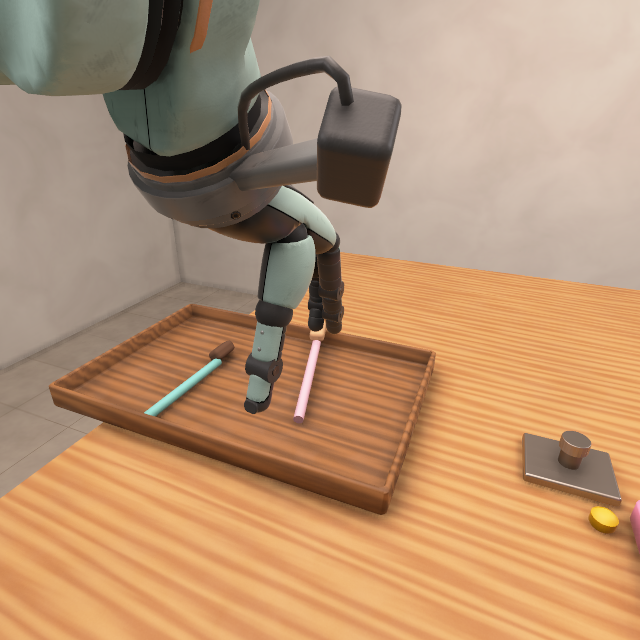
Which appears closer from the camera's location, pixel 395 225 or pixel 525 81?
pixel 525 81

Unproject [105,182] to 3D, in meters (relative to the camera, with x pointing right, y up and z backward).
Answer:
(-1.255, 0.805, -2.523)

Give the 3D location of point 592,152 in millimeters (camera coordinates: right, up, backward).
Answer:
(1270, 781, -2010)

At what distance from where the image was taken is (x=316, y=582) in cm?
43.8

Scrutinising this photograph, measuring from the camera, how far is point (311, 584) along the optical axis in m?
0.436

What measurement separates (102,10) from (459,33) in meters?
2.418

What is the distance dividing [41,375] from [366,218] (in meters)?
1.906

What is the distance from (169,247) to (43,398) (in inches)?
58.22

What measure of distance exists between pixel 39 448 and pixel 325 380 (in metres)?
1.460

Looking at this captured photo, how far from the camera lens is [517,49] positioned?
1.965 metres

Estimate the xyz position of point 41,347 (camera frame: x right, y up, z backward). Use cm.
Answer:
(-150.5, -14.9, -233.0)

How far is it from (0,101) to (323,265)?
7.889ft

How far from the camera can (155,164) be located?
0.499ft

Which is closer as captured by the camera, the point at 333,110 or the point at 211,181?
the point at 333,110

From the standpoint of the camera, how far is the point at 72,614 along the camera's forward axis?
40.7 cm

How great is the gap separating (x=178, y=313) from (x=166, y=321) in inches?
1.53

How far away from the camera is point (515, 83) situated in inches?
79.45

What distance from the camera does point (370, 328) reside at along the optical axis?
961mm

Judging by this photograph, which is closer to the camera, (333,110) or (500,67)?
(333,110)

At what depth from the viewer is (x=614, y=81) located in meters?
1.881

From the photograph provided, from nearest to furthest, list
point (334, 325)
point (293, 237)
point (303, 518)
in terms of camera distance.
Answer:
1. point (293, 237)
2. point (334, 325)
3. point (303, 518)

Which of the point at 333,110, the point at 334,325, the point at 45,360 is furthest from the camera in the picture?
the point at 45,360

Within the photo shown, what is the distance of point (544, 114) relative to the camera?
6.636ft
